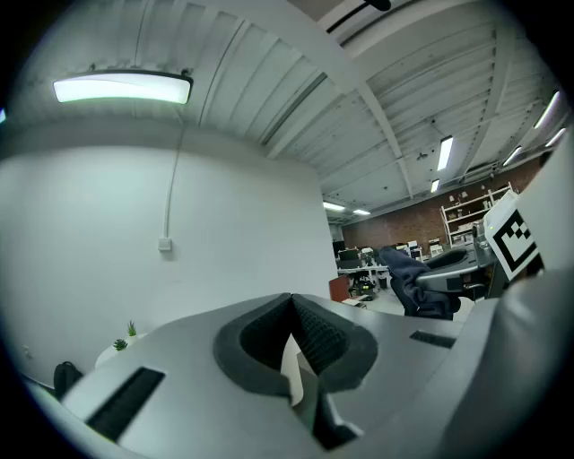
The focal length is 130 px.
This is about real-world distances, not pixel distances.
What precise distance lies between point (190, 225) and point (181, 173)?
0.459 m

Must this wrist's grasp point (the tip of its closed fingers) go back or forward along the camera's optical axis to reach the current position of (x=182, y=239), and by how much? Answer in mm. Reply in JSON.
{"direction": "forward", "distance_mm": 728}

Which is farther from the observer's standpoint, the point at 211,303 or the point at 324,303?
the point at 211,303

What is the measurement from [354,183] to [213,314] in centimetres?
343.7

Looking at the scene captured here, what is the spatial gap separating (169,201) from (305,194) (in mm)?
1534

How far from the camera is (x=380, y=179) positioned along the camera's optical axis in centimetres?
279.5

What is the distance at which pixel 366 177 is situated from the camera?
2621 mm

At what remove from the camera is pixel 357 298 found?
152.5cm

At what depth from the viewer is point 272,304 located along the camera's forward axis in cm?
8.8

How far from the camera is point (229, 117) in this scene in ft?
3.576

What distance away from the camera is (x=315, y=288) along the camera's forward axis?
152.1 cm

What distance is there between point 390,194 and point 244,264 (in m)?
4.710

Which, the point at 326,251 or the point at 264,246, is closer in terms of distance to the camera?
the point at 264,246

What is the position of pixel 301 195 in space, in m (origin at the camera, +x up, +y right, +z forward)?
(0.428, 0.179, 1.764)

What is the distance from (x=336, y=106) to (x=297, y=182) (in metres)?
1.037

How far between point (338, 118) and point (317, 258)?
173.3 centimetres

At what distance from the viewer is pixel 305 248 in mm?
1572

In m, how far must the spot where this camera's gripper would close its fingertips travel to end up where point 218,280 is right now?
1.044

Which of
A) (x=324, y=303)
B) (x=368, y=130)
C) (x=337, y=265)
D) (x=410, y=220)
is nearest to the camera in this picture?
(x=324, y=303)

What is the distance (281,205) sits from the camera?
4.921 feet

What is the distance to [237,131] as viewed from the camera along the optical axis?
1277 millimetres

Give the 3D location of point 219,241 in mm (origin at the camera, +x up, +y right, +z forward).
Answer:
(-109, -551, 1009)

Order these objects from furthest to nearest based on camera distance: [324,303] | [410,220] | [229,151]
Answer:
1. [410,220]
2. [229,151]
3. [324,303]

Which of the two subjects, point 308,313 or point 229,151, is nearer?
point 308,313

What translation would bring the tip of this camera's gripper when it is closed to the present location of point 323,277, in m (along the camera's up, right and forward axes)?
(-0.584, 0.441, 1.540)

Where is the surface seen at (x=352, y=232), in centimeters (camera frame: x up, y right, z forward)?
(-18.9, 257.9, 518.3)

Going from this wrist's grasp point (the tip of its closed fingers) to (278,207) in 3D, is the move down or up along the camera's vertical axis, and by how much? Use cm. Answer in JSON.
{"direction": "up", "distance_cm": 27.9}
